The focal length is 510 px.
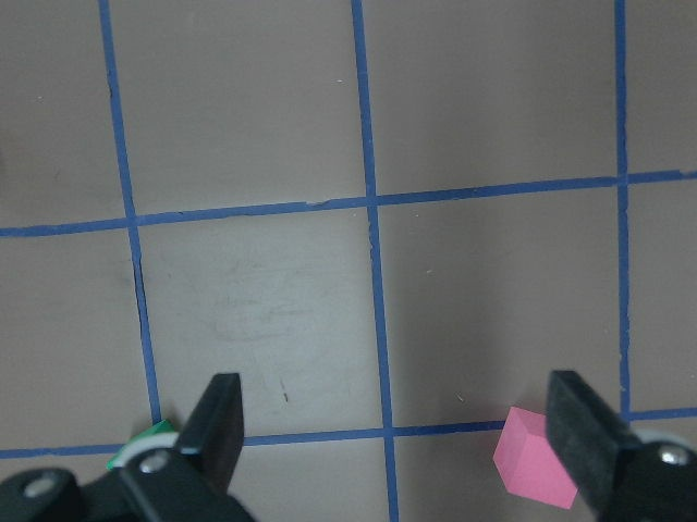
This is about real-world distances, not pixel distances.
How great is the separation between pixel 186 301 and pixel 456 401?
28.9 cm

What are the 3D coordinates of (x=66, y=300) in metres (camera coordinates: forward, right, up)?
(0.512, -0.293, -0.042)

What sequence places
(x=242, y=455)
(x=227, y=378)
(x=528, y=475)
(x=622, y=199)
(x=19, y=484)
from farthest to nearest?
(x=242, y=455)
(x=622, y=199)
(x=528, y=475)
(x=227, y=378)
(x=19, y=484)

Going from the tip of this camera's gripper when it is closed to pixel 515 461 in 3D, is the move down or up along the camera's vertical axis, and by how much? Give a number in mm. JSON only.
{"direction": "down", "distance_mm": 144}

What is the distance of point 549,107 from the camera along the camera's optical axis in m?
0.474

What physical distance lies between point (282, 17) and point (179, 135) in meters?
0.147

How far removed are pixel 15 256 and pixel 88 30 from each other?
0.232 metres

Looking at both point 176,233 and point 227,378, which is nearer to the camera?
point 227,378

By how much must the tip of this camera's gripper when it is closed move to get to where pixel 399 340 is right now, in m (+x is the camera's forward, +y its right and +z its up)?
(0.347, 0.030, -0.043)

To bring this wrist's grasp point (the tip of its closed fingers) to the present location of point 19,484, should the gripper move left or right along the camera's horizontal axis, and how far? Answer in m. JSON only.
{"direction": "left", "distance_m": 0.073}

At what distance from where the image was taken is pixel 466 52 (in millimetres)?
471

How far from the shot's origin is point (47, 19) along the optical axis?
478 mm

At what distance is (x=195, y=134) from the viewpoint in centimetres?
48.8

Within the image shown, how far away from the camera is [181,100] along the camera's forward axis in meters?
0.484

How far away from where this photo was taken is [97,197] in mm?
498

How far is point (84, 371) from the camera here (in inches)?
20.51

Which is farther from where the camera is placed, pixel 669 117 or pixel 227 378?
pixel 669 117

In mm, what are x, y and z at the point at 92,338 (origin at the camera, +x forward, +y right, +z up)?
(517, -269, -81)

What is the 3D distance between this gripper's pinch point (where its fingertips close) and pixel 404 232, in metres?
0.342

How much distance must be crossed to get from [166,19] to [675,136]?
48.9 cm

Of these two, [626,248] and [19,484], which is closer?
[19,484]

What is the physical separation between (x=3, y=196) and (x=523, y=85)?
0.514 m

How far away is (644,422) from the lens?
509mm

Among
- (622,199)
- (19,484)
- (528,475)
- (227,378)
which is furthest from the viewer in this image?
(622,199)

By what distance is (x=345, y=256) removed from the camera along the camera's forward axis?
0.498 meters

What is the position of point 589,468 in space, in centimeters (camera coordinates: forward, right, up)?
(11.7, 5.3, -4.8)

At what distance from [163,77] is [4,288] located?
0.268 metres
